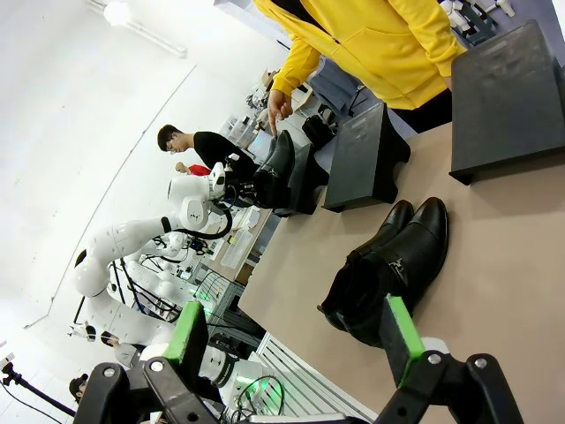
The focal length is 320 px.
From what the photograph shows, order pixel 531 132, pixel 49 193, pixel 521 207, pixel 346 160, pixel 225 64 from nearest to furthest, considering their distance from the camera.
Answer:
1. pixel 531 132
2. pixel 521 207
3. pixel 346 160
4. pixel 49 193
5. pixel 225 64

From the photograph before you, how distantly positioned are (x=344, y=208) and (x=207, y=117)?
4.66 metres

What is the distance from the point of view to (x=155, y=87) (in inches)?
178.99

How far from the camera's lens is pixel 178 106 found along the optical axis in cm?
475.3

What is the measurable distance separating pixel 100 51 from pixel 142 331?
5.01 metres

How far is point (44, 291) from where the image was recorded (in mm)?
3792

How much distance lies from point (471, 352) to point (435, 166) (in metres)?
0.40

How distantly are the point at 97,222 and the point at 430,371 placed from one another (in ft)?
16.55

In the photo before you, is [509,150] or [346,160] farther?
[346,160]

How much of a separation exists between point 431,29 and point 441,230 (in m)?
0.46

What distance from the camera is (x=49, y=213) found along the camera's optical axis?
151.78 inches

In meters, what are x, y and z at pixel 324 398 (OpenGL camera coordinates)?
(0.104, -0.453, -0.712)

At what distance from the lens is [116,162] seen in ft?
14.32

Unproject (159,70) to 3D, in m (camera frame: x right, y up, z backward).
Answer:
(-1.998, 2.386, -4.531)

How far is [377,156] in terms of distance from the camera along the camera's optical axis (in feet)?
2.22

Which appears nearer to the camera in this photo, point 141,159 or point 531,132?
point 531,132

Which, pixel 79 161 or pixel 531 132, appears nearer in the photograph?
pixel 531 132

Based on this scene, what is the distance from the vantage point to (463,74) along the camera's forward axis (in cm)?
47.0

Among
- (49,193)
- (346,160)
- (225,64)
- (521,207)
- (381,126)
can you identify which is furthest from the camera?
(225,64)

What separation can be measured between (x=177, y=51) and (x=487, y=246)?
535.7 cm

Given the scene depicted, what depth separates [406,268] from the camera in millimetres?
449

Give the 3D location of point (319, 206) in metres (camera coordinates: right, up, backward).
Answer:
(0.118, 0.039, -1.045)

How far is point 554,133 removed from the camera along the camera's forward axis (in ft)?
0.96
